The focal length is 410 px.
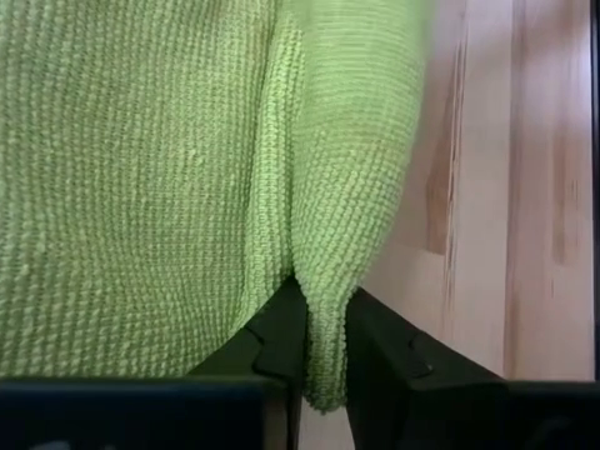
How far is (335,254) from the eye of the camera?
0.09 m

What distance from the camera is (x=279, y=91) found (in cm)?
10.8

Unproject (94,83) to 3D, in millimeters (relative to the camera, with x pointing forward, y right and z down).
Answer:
(94, -48, -33)

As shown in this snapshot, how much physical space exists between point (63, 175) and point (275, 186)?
0.05 metres

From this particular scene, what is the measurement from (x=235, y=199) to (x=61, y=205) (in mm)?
41

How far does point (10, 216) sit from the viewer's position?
80 millimetres

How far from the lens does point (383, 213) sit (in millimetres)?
94

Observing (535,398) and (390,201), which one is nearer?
(535,398)

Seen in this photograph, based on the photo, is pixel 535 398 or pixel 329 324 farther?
pixel 329 324

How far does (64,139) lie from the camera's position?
9.0 cm

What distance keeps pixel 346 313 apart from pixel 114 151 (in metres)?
0.07

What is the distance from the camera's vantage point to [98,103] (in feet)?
0.31

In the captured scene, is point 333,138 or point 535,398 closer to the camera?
point 535,398

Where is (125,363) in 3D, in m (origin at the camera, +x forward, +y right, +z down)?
(0.090, -0.040, 0.031)

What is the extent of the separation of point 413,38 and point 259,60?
0.04 metres

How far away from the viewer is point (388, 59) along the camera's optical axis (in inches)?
3.94

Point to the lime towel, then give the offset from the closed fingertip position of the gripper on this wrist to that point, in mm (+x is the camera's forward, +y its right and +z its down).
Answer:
(316, 314), offset (-23, -3, -1)

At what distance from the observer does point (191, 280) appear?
10.1 cm
